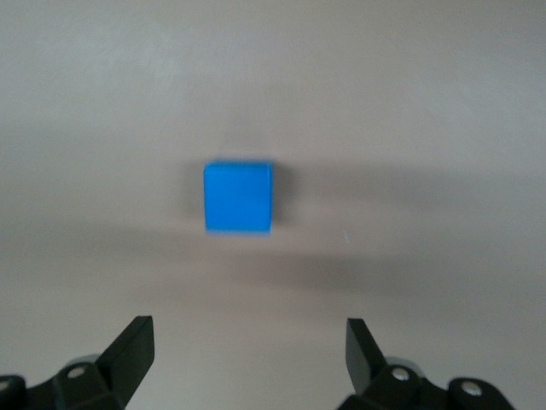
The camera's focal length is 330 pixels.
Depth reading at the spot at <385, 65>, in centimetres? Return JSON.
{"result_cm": 26}
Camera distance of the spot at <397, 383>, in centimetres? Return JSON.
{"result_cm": 10}
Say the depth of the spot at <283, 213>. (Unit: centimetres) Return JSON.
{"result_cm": 29}
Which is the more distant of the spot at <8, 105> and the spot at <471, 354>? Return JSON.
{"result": "spot at <471, 354>"}
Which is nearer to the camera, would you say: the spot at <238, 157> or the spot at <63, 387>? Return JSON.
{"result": "spot at <63, 387>"}
